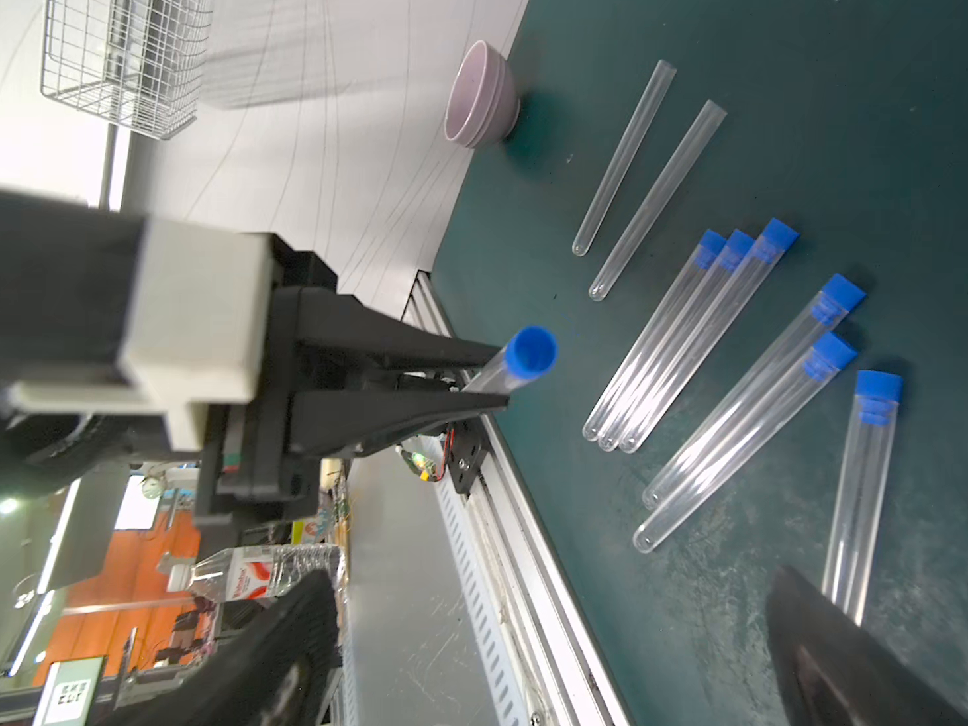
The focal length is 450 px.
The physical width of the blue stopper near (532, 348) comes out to 1.9 cm.
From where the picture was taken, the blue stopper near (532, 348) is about 14.6 cm away.
